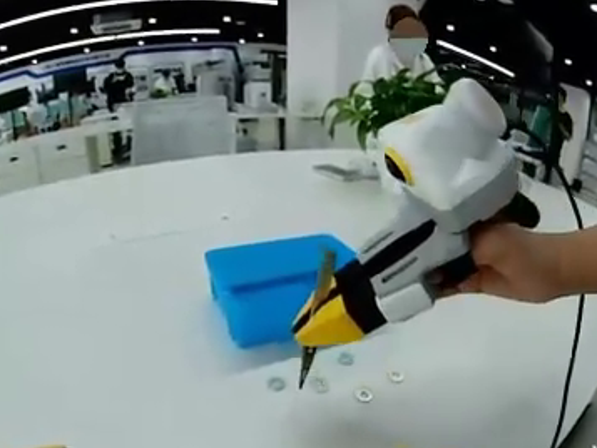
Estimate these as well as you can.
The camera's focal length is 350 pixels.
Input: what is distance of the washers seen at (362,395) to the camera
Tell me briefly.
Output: 0.281 metres.
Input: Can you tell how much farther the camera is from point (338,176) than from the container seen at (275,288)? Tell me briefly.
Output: That's about 0.534 metres.
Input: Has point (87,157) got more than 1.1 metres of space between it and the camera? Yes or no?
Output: Yes.
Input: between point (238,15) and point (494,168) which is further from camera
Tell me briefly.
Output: Farther: point (238,15)
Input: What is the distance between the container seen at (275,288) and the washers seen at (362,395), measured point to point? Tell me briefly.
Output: Around 0.180 metres, point to point.
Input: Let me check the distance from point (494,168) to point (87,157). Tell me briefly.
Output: They're about 2.639 metres apart.
